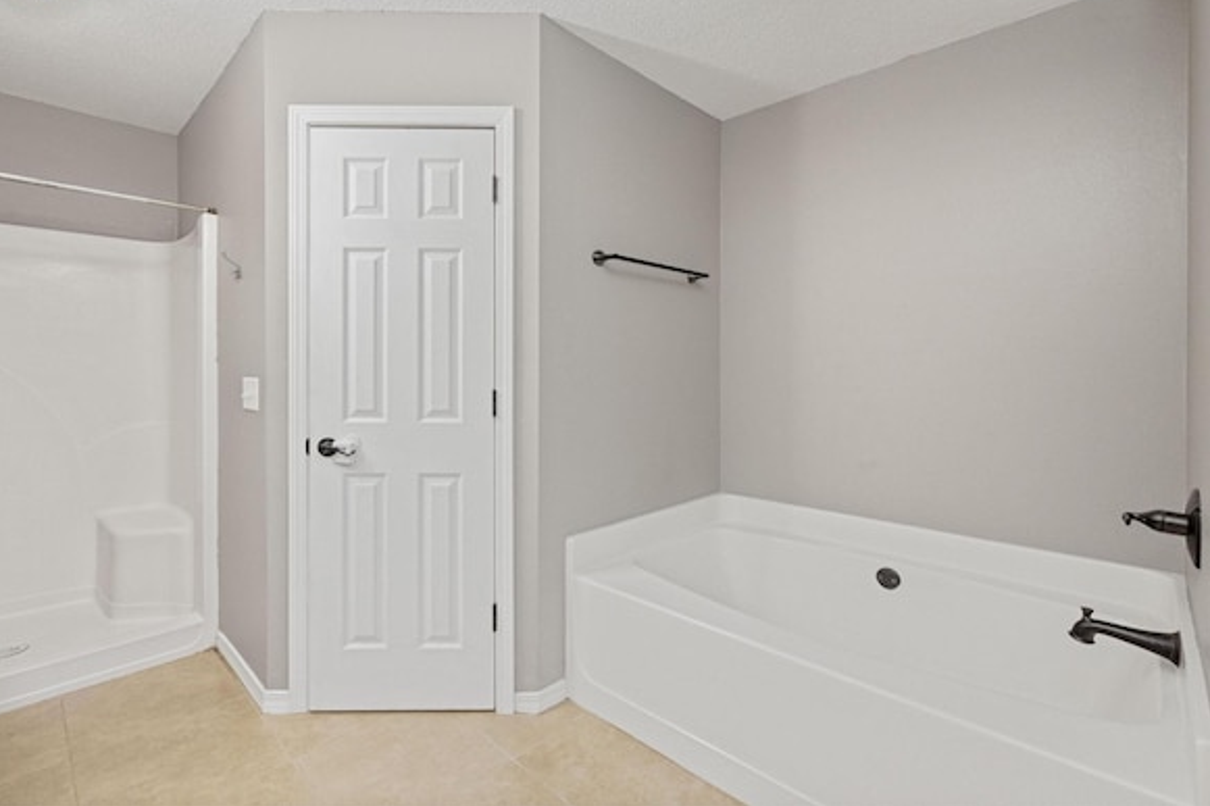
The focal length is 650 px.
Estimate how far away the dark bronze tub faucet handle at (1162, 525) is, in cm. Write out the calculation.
Edge pixels: (1120, 517), (1201, 517)
Real size ≈ 18.5 cm
Size in pixels = 1201 − 1120 = 81 px
Depth = focal length × real size ÷ size in pixels = 650 × 18.5 ÷ 81 = 148.5 cm
